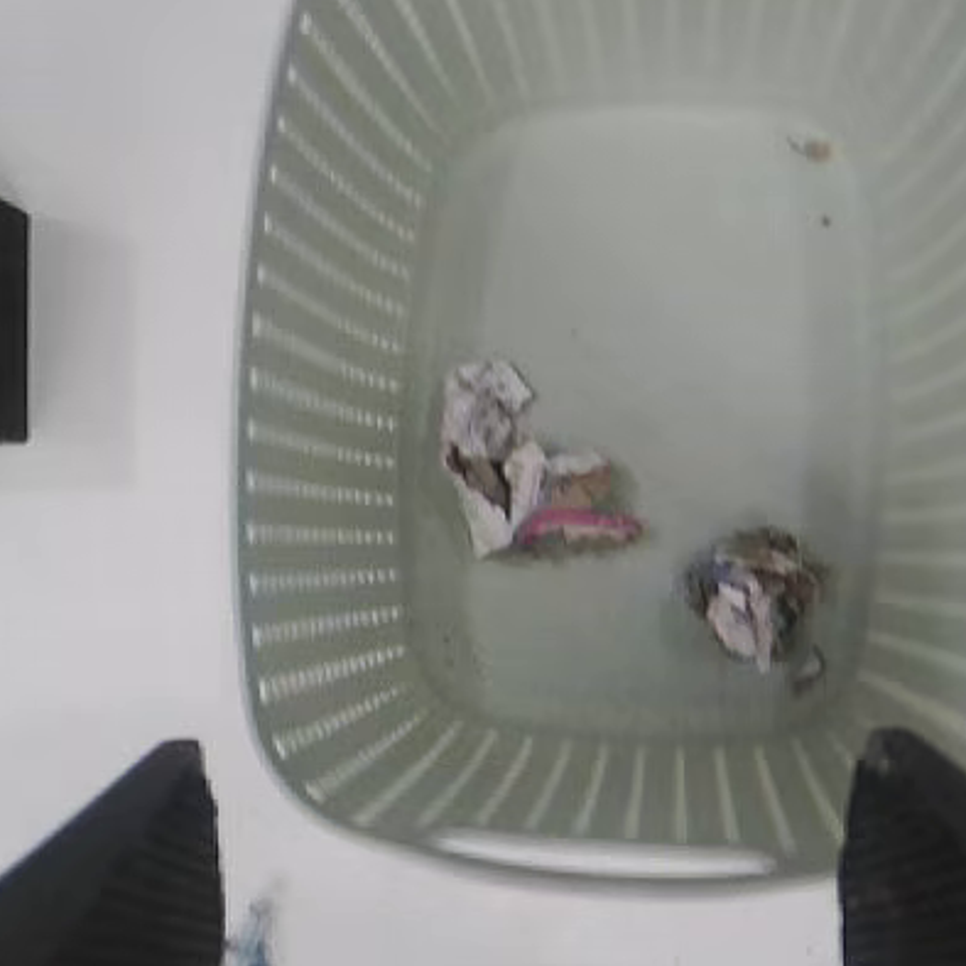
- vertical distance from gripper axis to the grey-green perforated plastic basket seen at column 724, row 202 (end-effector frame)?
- Up 0.6in.
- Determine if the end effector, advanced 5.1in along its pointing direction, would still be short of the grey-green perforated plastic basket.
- Yes.
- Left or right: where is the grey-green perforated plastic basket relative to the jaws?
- Right.
